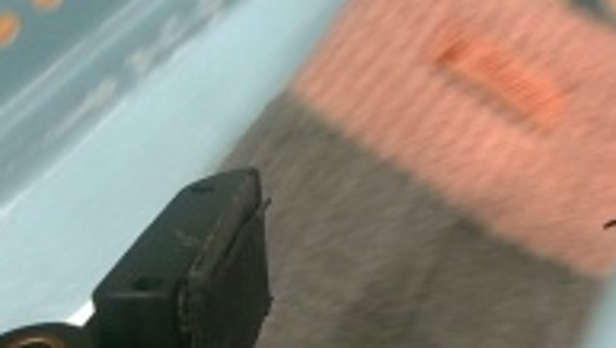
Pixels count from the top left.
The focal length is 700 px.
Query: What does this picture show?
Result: It shows a close, blurry view of a dark gripper finger near grey and pinkish-orange fabric on a pale blue surface.
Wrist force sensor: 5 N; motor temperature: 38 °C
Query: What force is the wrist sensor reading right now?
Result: 5 N
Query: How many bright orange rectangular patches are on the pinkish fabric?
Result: There is one bright orange patch on it.
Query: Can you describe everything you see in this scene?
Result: A dark gripper finger reaches in from the lower left over a pale blue surface. Beyond it lie a grey fabric area and a ribbed pinkish-orange fabric area with a brighter orange patch on it. The background is blurry, and a bluish strip with a few orange spots shows at the upper left.
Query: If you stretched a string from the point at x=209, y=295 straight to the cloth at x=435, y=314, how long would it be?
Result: Approx. 8.4 cm.
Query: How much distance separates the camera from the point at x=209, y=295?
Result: Approx. 8.1 cm.
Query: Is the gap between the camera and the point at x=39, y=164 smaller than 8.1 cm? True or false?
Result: False.
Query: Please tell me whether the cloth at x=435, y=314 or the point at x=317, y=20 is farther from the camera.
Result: The point at x=317, y=20.
